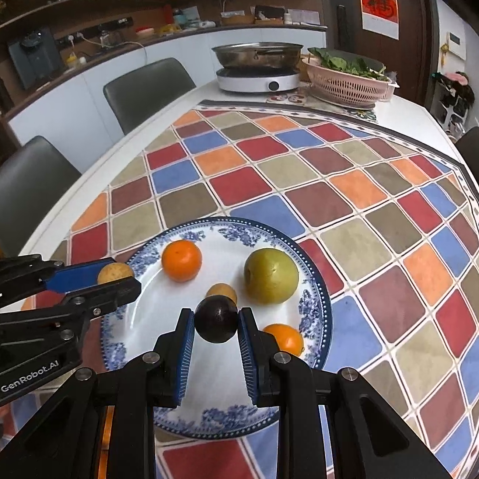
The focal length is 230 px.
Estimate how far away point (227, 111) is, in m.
0.46
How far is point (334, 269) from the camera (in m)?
0.21
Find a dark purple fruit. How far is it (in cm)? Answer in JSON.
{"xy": [216, 319], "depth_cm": 11.2}
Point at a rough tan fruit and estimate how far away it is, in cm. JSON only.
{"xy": [115, 273], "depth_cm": 14.7}
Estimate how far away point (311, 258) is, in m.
0.22
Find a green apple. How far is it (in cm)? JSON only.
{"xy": [271, 275], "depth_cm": 17.0}
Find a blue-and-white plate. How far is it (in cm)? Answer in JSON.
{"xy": [312, 306], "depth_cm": 18.2}
